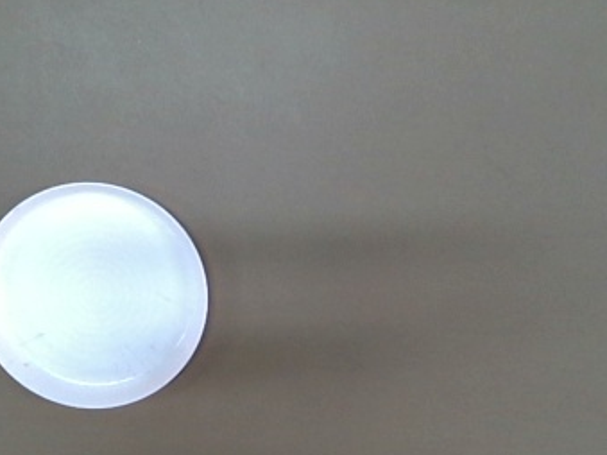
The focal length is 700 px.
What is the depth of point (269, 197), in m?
0.56
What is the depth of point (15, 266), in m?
0.56
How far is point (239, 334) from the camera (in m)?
0.58
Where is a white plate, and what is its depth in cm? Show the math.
Pixel: (88, 294)
Edge pixels: (91, 183), (91, 407)
Apparent size = 407 - 183 = 224 px
True size: about 18.3 cm
Distance from the camera = focal length * true size / apparent size = 700 * 18.3 / 224 = 57.2 cm
